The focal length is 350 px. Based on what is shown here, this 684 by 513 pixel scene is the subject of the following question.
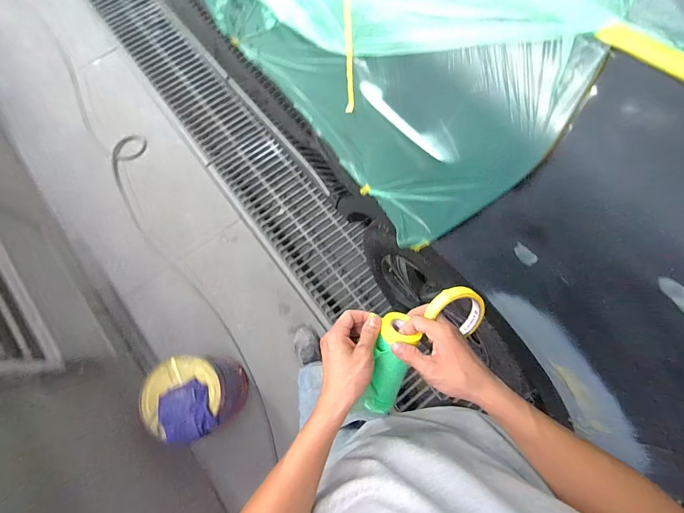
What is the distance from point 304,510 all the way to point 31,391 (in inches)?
33.07

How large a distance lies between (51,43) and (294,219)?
1696 mm

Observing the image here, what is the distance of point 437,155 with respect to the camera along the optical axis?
614mm

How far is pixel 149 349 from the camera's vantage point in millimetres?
1494

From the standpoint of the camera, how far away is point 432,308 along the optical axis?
48.4 centimetres

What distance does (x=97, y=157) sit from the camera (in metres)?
1.701

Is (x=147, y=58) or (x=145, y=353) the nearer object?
(x=145, y=353)

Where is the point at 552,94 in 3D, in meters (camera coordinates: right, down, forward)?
(0.274, -0.210, 0.457)

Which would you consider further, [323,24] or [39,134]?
[39,134]

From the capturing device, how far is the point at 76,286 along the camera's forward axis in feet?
4.310

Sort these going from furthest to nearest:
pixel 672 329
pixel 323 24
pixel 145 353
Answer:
pixel 145 353, pixel 323 24, pixel 672 329

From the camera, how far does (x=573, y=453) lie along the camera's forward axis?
380 millimetres

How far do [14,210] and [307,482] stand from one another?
1397mm

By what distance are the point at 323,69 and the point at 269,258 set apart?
40.32 inches

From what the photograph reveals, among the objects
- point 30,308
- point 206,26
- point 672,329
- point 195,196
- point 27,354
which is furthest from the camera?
point 195,196

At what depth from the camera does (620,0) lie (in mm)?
397

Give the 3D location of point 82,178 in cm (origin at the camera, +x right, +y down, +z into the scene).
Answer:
(-123.0, -37.1, 166.8)

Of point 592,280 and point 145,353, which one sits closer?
point 592,280

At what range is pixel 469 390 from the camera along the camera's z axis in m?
0.419

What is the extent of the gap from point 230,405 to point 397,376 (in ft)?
3.051

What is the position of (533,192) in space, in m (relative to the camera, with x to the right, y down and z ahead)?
(0.287, -0.097, 0.529)

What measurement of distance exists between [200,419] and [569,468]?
1.031 metres

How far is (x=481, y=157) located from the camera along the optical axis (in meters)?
0.561
